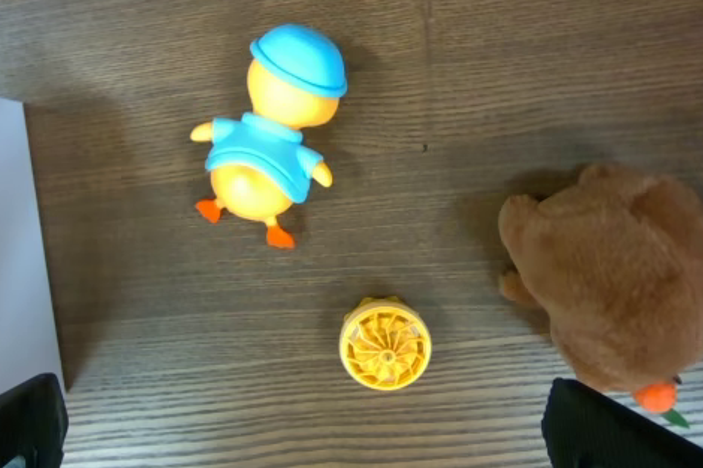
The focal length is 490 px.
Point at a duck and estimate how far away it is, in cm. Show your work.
Pixel: (263, 169)
Edge pixels: (229, 211), (331, 42)
Size in pixels = √((331 − 229)² + (211 − 42)²) = 197 px
Actual size ≈ 10.1 cm
Distance from the camera = focal length × actual size ÷ size in pixels = 490 × 10.1 ÷ 197 = 25.1 cm
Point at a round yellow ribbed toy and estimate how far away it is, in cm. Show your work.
Pixel: (383, 340)
Edge pixels: (340, 343), (430, 343)
Size in pixels = 430 − 340 = 90 px
Actual size ≈ 5.0 cm
Distance from the camera = focal length × actual size ÷ size in pixels = 490 × 5.0 ÷ 90 = 27.2 cm
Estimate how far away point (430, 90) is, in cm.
28.0
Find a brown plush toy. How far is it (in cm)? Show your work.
Pixel: (614, 245)
Edge pixels: (552, 337), (701, 203)
Size in pixels = √((701 − 552)² + (337 − 203)²) = 200 px
Actual size ≈ 9.0 cm
Distance from the camera = focal length × actual size ÷ size in pixels = 490 × 9.0 ÷ 200 = 22.1 cm
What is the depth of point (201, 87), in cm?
28.9
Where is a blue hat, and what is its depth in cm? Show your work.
Pixel: (293, 51)
Edge pixels: (262, 36), (345, 78)
Size in pixels = √((345 − 262)² + (78 − 36)²) = 93 px
Actual size ≈ 4.6 cm
Distance from the camera = focal length × actual size ÷ size in pixels = 490 × 4.6 ÷ 93 = 24.2 cm
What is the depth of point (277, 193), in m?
0.250
